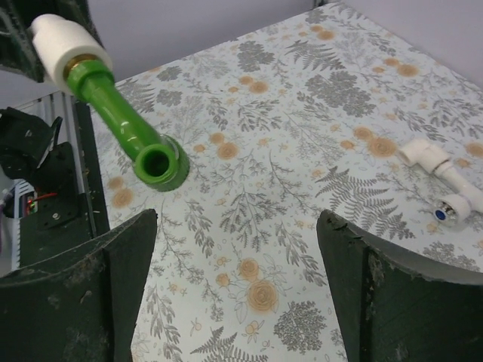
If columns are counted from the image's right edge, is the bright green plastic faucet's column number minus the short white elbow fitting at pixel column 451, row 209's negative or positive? positive
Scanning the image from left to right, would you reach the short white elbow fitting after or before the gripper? after
